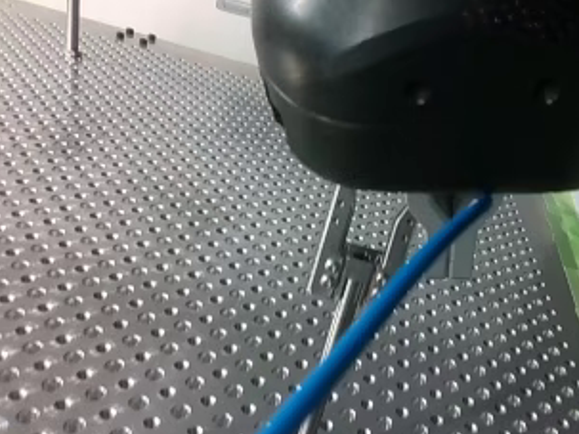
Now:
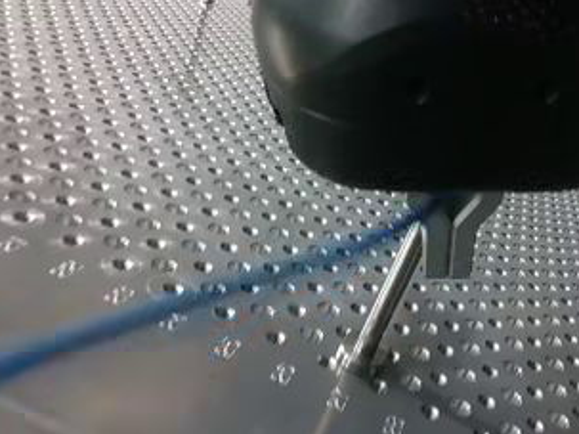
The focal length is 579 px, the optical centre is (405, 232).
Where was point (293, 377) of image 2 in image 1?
out of view
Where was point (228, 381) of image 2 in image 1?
out of view
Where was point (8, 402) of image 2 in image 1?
out of view
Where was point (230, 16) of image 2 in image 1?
[99, 65]
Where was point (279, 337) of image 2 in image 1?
out of view
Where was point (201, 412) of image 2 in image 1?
out of view
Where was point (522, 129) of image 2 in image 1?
on the gripper
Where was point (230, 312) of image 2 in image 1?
out of view
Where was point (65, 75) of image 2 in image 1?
out of view
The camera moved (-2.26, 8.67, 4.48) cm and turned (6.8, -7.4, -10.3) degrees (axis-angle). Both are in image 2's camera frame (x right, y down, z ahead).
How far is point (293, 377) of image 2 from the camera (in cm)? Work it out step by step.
Same point in image 1: out of view, so can't triangulate
Estimated depth ~ 19.0 cm
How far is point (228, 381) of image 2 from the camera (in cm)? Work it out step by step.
Same point in image 1: out of view, so can't triangulate
Estimated depth ~ 17.8 cm
